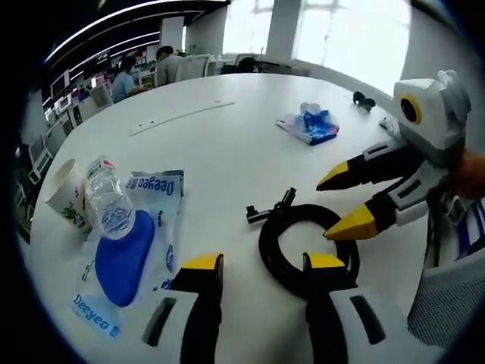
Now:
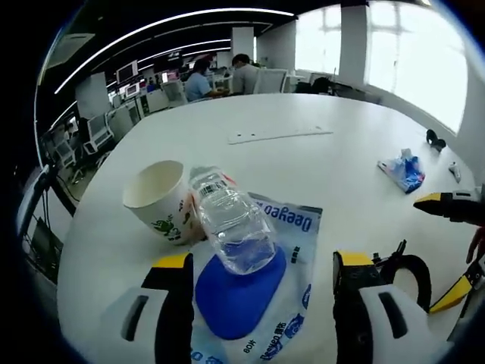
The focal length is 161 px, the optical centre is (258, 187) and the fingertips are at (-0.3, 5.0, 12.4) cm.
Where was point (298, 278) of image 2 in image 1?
[163, 240]
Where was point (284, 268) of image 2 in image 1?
[153, 232]
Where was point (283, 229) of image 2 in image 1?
[152, 197]
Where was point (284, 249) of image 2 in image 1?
[152, 214]
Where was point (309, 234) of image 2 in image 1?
[173, 197]
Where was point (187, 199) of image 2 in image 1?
[81, 187]
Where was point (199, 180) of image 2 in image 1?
[89, 169]
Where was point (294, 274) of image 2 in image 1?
[161, 237]
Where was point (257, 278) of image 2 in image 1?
[132, 244]
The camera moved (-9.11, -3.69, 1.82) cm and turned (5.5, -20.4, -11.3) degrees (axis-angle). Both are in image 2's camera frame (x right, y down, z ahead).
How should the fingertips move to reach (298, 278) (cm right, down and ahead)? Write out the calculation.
Match in image 1: (163, 240)
Lens distortion: too large to triangulate
Depth ≈ 13.6 cm
Right of the camera ≈ 3.9 cm
Down from the camera ≈ 9.0 cm
Offset = (right, down, depth) - fingertips = (3.9, 9.0, 13.6) - (-0.3, 5.0, 12.4) = (4.2, 4.0, 1.2) cm
Would the fingertips close on that exact spot? no
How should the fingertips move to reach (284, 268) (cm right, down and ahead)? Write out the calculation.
Match in image 1: (153, 232)
Lens distortion: too large to triangulate
Depth ≈ 14.3 cm
Right of the camera ≈ 2.6 cm
Down from the camera ≈ 8.1 cm
Offset = (right, down, depth) - fingertips = (2.6, 8.1, 14.3) - (-0.3, 5.0, 12.4) = (2.9, 3.1, 1.9) cm
Would the fingertips close on that exact spot? no
